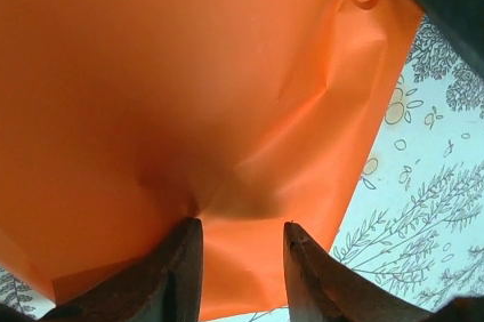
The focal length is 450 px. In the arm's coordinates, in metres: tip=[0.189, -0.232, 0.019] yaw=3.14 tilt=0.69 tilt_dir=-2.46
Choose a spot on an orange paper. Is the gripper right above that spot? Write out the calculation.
Orange paper: pixel (106, 69)
Spot straight below the gripper: (235, 222)
Gap right in the picture ≈ -0.035 m
Gap up in the picture ≈ 0.057 m
Picture right, in the arm's axes = (cos(yaw), sin(yaw)) = (cos(3.14), sin(3.14)) = (-1.000, 0.002)
Picture up, in the arm's axes = (-sin(yaw), cos(yaw)) = (-0.002, -1.000)
Move = gap right × picture right + gap up × picture up = -0.035 × (-1.000, 0.002) + 0.057 × (-0.002, -1.000) = (0.035, -0.057) m
Target = tip + move = (0.189, -0.232) + (0.035, -0.057) = (0.224, -0.289) m
Distance to move = √(0.035² + (-0.057)²) = 0.067 m
Lined up (within 0.02 m)? 0.067 ≥ 0.02, so no
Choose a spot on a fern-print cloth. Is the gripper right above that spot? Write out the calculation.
Fern-print cloth: pixel (472, 194)
Spot straight below the gripper: (235, 222)
Gap right in the picture ≈ 0.158 m
Gap up in the picture ≈ -0.040 m (measured parallel to the ground, though from here the point appears above the landing spot)
Picture right, in the arm's axes = (cos(yaw), sin(yaw)) = (cos(3.14), sin(3.14)) = (-1.000, 0.002)
Picture up, in the arm's axes = (-sin(yaw), cos(yaw)) = (-0.002, -1.000)
Move = gap right × picture right + gap up × picture up = 0.158 × (-1.000, 0.002) + (-0.040) × (-0.002, -1.000) = (-0.158, 0.040) m
Target = tip + move = (0.189, -0.232) + (-0.158, 0.040) = (0.031, -0.192) m
Distance to move = √((-0.158)² + 0.040²) = 0.163 m
Lined up (within 0.02 m)? 0.163 ≥ 0.02, so no
